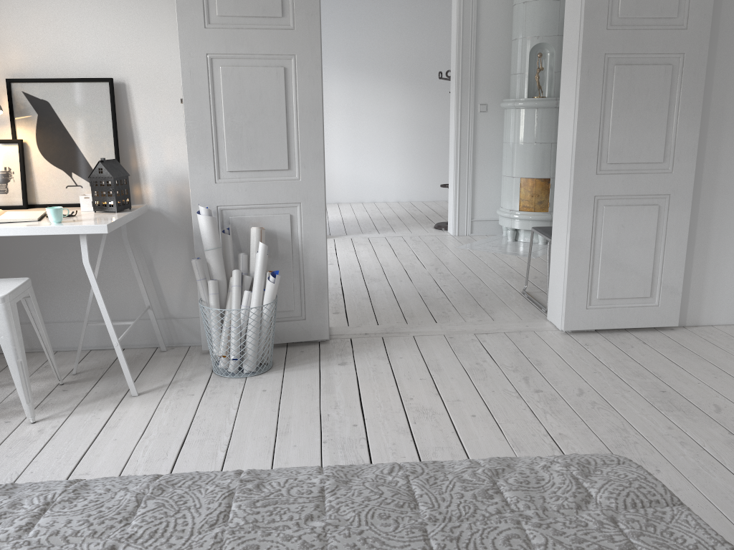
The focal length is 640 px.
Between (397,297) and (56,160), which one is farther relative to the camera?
(397,297)

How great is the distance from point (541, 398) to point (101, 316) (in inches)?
89.5

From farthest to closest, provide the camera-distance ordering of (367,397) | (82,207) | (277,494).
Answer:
(82,207) > (367,397) > (277,494)

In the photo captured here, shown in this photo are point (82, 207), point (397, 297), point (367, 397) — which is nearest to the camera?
point (367, 397)

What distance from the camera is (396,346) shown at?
340 centimetres

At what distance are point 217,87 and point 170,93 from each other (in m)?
0.28

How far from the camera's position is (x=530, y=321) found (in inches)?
148

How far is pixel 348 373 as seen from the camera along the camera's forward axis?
9.99 feet

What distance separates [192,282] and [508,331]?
177 cm

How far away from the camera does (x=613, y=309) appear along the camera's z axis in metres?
3.53

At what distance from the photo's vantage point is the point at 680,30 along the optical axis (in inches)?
126

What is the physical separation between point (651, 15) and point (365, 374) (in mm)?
2278

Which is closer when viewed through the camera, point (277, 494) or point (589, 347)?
point (277, 494)

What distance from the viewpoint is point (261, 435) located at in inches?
96.5

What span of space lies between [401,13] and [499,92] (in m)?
3.07

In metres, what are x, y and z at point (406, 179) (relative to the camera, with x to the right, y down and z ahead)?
(0.57, -1.35, 9.16)

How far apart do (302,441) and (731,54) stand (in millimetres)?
2930

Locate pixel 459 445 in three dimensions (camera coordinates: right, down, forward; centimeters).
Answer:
(34, 65, 237)

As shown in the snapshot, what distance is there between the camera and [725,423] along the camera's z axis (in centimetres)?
251

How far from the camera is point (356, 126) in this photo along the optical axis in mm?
8921

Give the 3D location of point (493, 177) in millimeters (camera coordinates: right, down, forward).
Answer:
(1281, -961, 6437)

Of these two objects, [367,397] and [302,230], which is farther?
[302,230]

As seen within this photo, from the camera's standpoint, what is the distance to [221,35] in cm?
298
